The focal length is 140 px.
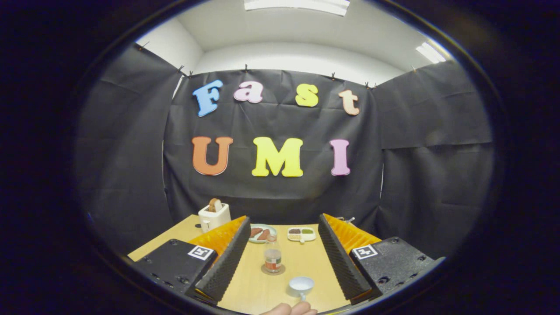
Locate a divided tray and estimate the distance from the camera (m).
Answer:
[301, 234], 0.695 m

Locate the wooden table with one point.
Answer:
[245, 288]

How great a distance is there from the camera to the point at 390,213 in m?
0.80

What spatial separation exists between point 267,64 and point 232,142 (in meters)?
0.92

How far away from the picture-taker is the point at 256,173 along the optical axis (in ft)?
3.02

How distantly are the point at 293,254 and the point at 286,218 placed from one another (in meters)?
0.41

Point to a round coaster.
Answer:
[281, 271]

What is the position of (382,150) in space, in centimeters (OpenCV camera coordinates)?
(83.6, -8.5, 98.6)

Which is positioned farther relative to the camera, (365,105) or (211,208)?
(365,105)

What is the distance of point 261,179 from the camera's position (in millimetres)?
921

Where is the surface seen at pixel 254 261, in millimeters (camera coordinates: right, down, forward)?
(-128, 505, 437)

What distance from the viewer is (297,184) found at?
93.3 cm

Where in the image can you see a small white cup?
(301, 285)

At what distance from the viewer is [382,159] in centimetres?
98.0

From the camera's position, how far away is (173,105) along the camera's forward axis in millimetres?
807

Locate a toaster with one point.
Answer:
[214, 215]

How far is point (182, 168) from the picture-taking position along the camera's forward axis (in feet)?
2.75

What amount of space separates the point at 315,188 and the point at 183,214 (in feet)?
3.48

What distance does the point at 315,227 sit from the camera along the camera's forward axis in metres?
0.82

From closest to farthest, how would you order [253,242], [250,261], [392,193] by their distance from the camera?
[250,261] → [253,242] → [392,193]

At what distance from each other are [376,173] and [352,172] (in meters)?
0.24
